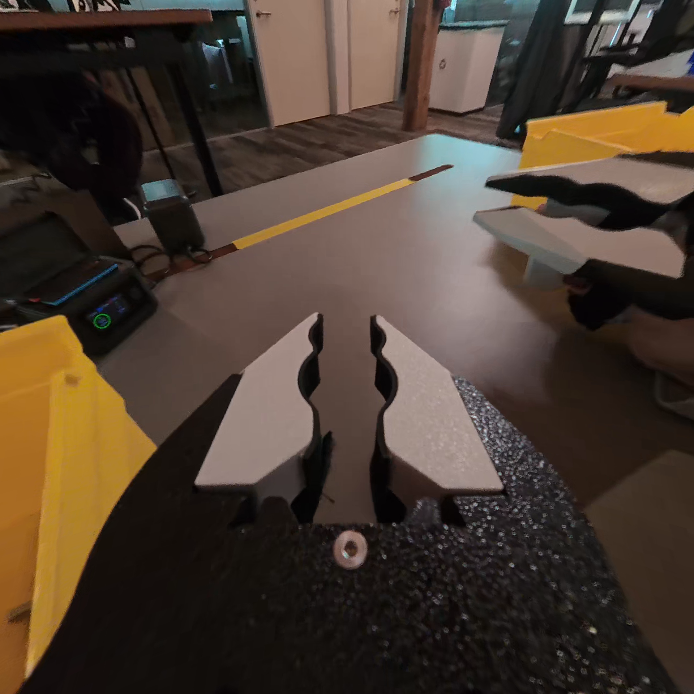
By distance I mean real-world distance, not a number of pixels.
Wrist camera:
[request] Say how far the spot at pixel 96,420 is from the spot at pixel 287,32.
[reply] approx. 449.9 cm
[request] Tell me the distance from the viewpoint to the spot at pixel 464,16.
[reply] approx. 390.7 cm
[request] Distance of the spot at pixel 287,32 from the lens?
[reply] approx. 307.4 cm
[request] What's the distance from my viewpoint to the spot at pixel 462,190?
[reply] approx. 46.4 cm
